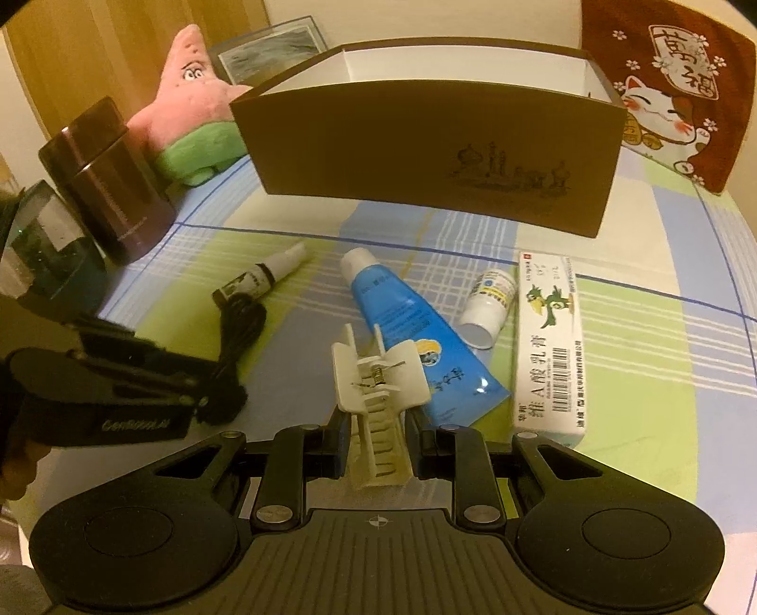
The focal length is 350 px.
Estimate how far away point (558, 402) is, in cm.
15.4
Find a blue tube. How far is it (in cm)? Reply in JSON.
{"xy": [463, 389], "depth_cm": 18.5}
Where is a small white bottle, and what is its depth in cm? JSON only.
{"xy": [485, 312], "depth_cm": 19.8}
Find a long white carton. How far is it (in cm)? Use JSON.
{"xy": [550, 381], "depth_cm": 16.2}
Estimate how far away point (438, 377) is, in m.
0.190
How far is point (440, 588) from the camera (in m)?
0.040
